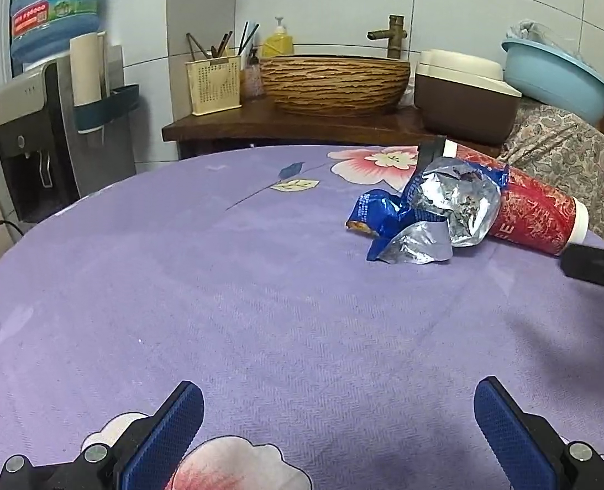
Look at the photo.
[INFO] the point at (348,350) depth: 197mm.
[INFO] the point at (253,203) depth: 335mm.
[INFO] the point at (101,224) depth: 319mm.
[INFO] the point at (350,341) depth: 203mm.
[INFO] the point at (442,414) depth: 157mm.
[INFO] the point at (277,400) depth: 170mm.
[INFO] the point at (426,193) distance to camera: 253mm.
